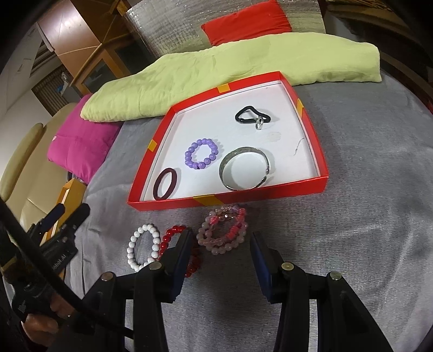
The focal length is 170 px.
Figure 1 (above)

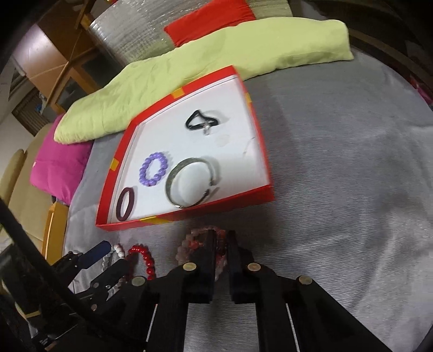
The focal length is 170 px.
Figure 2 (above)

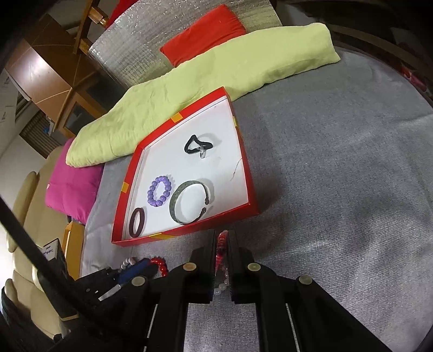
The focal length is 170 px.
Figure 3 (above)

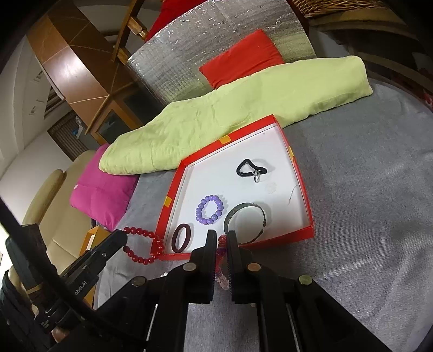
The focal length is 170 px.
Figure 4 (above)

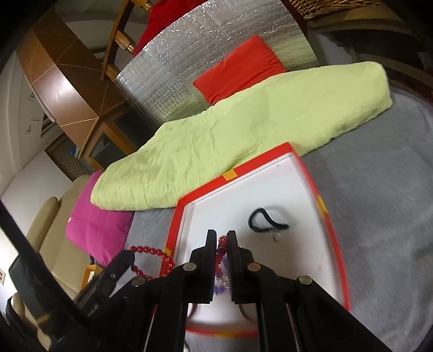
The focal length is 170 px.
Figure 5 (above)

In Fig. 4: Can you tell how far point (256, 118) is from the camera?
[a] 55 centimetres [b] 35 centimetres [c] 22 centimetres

b

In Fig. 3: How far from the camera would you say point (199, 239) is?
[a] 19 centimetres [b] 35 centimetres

a

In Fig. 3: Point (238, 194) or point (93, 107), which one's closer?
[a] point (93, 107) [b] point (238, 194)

b

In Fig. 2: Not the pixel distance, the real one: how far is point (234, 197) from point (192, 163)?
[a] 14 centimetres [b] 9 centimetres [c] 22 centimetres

b

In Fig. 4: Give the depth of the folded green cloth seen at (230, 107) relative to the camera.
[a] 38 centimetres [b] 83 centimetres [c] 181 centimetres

a

